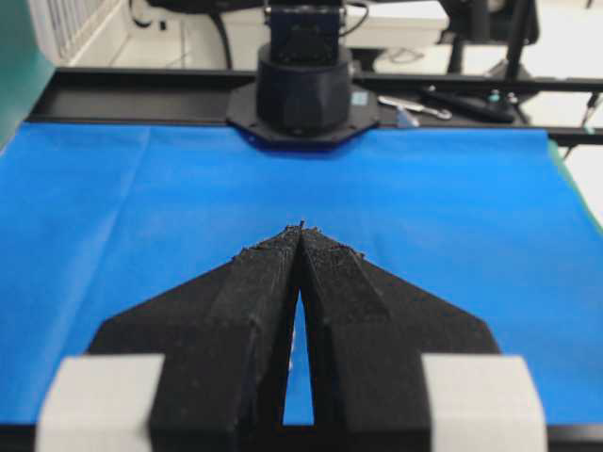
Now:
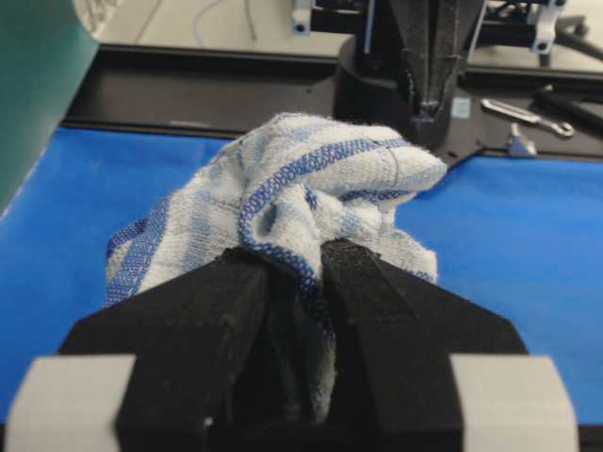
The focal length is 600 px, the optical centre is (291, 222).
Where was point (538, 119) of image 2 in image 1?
[422, 107]
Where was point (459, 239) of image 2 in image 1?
[359, 181]
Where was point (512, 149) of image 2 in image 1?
[399, 122]
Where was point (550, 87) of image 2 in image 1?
[433, 87]
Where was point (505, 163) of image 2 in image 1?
[395, 133]
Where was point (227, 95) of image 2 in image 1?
[168, 100]
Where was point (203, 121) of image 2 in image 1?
[148, 117]
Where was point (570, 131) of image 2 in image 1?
[448, 115]
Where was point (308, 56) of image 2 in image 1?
[236, 70]
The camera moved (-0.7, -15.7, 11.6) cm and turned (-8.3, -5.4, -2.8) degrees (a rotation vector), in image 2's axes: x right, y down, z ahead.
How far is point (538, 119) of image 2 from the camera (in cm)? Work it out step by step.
Match in image 1: (422, 107)
Lens distortion: small
Without the rotation = (422, 107) rotated by (8.3, 5.4, 2.8) degrees = (497, 18)
Parallax in y = 18 - 119 = -101 px
Pixels from centre = 18 - 222 = -204 px
Depth = (focal length * move down - pixels from centre * move ahead) / parallax = (600 * (-15.7) - (-204) * 11.6) / (-101) = (-9420 - (-2366.4)) / (-101) = -7053.6 / (-101) = 69.8 cm
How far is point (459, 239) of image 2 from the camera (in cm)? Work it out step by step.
Match in image 1: (359, 181)
Lens distortion: small
Without the rotation = (359, 181) rotated by (8.3, 5.4, 2.8) degrees = (423, 96)
Parallax in y = 96 - 239 = -143 px
Pixels from centre = 96 - 222 = -126 px
Depth = (focal length * move down - pixels from centre * move ahead) / parallax = (600 * (-15.7) - (-126) * 11.6) / (-143) = (-9420 - (-1461.6)) / (-143) = -7958.4 / (-143) = 55.7 cm
